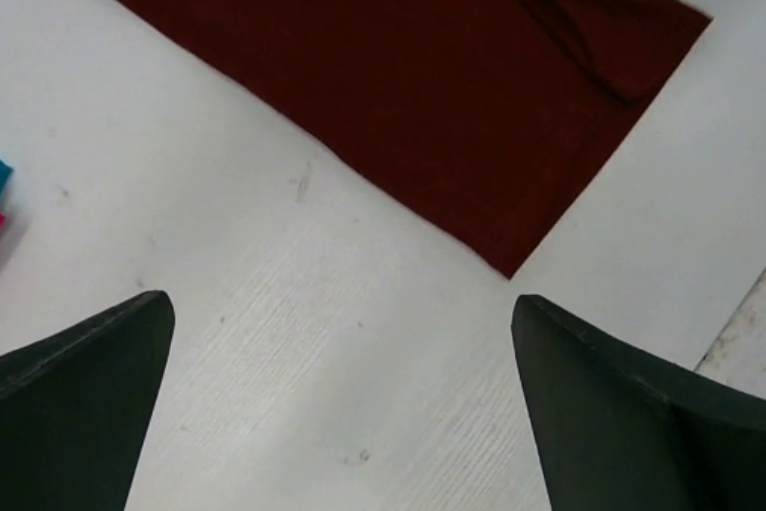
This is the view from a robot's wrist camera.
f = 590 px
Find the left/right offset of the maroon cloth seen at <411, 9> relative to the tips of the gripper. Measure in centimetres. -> right by 3.9
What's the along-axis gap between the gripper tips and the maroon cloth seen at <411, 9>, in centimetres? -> 32.4
